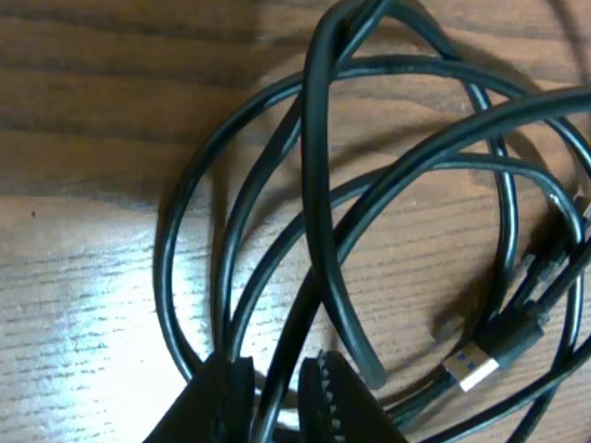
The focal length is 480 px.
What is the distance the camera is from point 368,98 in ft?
0.429

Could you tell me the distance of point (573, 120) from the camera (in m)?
0.158

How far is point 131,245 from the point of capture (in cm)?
12.1

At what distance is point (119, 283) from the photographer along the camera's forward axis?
0.123 meters

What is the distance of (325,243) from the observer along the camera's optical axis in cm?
8.4

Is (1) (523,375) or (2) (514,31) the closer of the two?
(2) (514,31)

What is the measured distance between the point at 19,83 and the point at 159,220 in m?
0.044

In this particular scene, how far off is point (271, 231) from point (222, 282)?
0.063 ft

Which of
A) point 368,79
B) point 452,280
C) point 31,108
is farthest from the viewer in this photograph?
point 452,280

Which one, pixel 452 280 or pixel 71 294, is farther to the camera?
pixel 452 280

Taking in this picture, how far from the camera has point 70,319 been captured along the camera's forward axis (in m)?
0.122

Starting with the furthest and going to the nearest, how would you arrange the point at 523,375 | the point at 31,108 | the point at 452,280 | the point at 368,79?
the point at 523,375, the point at 452,280, the point at 368,79, the point at 31,108

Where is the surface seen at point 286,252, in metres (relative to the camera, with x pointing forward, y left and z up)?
(0.131, 0.003, -0.008)

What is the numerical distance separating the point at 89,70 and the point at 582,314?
7.55 inches

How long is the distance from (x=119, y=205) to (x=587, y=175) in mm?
152

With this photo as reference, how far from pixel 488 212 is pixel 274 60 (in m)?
0.086

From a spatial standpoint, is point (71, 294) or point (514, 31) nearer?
point (71, 294)

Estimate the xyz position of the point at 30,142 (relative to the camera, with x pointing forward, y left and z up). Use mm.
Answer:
(106, 60, 18)

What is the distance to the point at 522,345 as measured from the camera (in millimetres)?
162

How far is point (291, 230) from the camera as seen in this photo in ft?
0.423

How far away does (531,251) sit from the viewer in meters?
0.169

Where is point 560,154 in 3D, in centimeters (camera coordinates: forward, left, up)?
(16.1, -8.7, 2.2)

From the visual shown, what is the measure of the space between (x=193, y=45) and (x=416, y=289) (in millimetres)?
101
